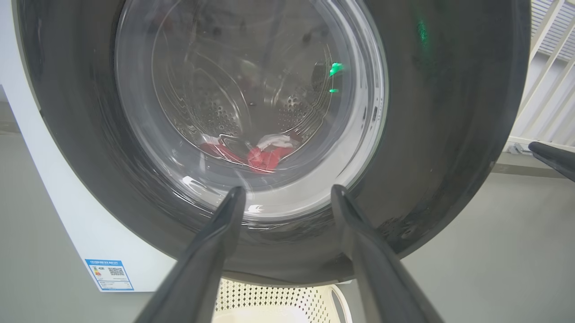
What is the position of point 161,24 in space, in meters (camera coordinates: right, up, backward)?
(-0.161, 0.195, -0.268)

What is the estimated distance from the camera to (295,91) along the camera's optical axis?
358 mm

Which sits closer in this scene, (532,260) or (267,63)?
(267,63)

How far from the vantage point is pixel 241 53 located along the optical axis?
323mm

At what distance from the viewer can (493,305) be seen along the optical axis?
2.054 ft

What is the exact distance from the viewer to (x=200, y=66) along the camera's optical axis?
324 mm

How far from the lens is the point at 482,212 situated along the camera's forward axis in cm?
107.4

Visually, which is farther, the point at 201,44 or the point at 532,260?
the point at 532,260

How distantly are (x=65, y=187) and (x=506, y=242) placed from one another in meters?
1.417

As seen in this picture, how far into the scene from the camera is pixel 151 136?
12.88 inches

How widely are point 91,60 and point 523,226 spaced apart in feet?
5.303

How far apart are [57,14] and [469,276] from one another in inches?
43.38

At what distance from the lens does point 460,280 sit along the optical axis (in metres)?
0.697

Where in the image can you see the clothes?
(265, 158)

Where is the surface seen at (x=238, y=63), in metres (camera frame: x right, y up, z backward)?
(-0.077, 0.174, -0.333)

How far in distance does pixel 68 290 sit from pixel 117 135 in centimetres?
48.4

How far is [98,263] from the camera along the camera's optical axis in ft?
1.410
